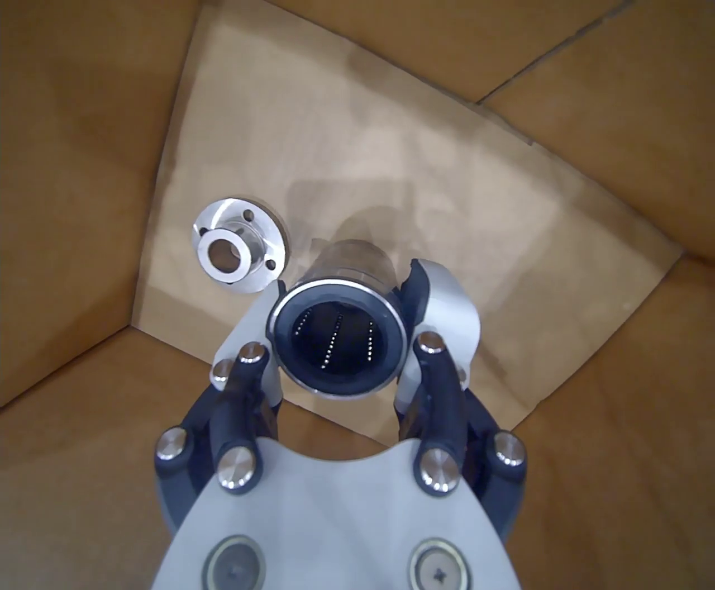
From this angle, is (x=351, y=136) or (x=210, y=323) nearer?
(x=351, y=136)

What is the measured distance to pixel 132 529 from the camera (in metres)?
0.107

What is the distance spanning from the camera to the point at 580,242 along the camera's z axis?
0.137m

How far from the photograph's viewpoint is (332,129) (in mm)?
133

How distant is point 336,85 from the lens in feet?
0.414

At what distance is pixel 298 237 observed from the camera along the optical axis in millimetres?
156

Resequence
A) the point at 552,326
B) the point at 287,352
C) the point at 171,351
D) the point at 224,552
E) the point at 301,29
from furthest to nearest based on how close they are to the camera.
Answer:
the point at 171,351 > the point at 552,326 > the point at 301,29 > the point at 287,352 > the point at 224,552

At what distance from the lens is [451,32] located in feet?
0.256

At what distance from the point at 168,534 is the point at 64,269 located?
13.5 cm

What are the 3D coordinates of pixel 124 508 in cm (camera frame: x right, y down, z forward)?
(-10.2, 10.4, 11.2)

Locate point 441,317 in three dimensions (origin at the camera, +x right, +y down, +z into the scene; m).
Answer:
(0.032, 0.011, 0.088)

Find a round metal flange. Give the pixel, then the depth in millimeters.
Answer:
[239,251], 139 millimeters

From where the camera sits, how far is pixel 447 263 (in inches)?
5.93

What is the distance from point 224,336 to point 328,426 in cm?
10.4

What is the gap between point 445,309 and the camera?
8.8 cm

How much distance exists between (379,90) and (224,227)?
0.104m

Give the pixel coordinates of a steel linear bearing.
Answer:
[338, 340]

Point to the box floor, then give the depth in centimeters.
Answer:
(503,224), 13.9 centimeters

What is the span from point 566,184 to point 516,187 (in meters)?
0.026

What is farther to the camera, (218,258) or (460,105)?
(218,258)
